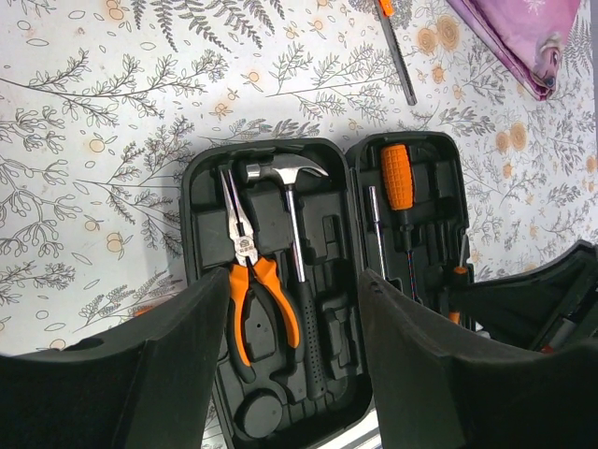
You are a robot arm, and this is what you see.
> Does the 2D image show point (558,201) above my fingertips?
Yes.
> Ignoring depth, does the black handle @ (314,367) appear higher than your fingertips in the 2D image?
No.
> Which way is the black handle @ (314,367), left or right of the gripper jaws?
Right.
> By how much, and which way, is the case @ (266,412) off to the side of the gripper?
Left: 24 mm.
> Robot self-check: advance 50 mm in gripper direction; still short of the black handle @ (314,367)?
No.
